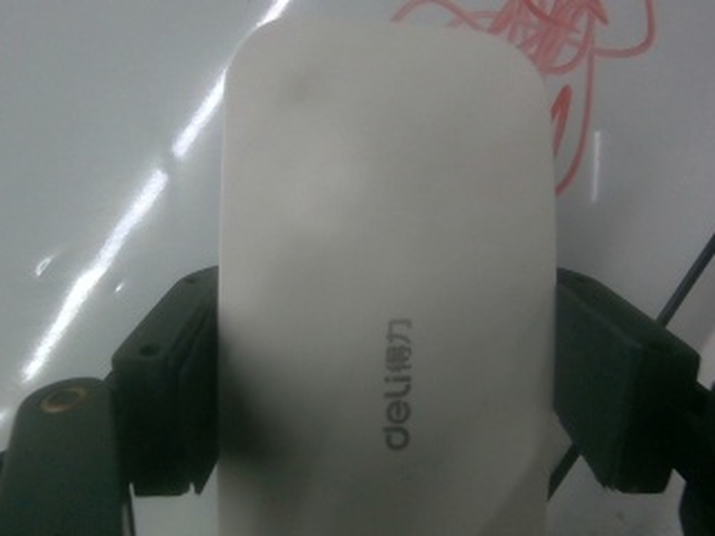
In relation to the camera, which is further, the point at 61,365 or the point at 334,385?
the point at 61,365

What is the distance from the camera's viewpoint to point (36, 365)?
0.13 meters

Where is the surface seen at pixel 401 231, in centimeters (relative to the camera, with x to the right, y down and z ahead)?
(0.7, -0.6, 8.5)

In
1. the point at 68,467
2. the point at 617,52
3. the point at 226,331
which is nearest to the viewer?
the point at 68,467

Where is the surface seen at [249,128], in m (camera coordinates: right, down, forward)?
(-0.019, -0.024, 0.084)

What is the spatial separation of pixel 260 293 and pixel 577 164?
0.09 metres

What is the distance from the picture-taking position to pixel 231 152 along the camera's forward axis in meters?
0.08

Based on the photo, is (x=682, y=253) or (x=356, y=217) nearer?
(x=356, y=217)

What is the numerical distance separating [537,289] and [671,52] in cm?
8.5

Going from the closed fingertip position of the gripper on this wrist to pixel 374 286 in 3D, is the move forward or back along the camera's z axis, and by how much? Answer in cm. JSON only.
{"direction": "back", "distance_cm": 3.0}

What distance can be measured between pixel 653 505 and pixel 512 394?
6.2cm

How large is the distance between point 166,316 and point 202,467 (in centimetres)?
2.5

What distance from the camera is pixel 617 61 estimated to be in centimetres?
12.4

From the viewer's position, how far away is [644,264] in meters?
0.13

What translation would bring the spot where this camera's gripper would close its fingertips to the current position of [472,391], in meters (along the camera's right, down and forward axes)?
(0.016, 0.014, -0.028)

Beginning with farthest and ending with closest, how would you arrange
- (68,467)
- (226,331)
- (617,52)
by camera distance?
(617,52), (226,331), (68,467)

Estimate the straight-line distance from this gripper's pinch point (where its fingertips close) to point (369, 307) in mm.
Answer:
30

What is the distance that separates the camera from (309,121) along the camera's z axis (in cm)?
8.4

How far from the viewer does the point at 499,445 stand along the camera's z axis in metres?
0.09

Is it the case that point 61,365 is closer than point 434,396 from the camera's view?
No

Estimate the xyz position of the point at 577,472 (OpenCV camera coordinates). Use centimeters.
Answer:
(6.4, 6.0, 14.3)

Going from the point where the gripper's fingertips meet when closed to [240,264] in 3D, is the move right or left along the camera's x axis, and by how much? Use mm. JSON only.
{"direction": "left", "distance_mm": 24}

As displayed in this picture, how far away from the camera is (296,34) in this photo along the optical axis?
8.5cm

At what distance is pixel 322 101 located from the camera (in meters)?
0.09

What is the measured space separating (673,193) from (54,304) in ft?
0.55

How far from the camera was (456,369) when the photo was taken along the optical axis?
86 mm
